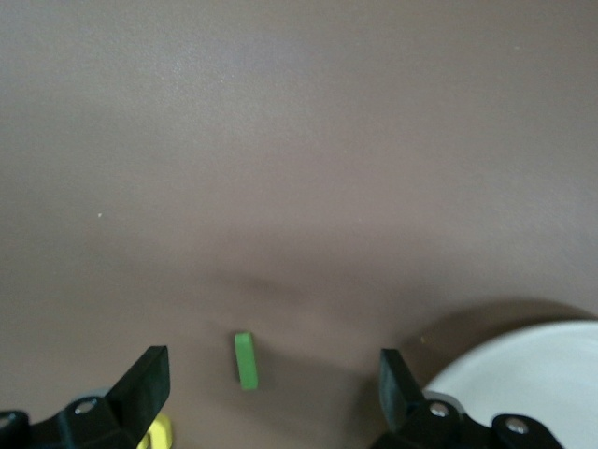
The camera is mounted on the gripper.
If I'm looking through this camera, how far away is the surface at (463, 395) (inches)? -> 7.8 in
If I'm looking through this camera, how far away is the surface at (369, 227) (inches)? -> 7.7 in
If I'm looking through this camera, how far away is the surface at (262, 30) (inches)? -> 7.3 in
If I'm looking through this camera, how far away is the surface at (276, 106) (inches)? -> 7.5 in
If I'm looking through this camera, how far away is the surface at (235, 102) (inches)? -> 7.5 in
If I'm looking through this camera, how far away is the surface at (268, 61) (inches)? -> 7.4 in
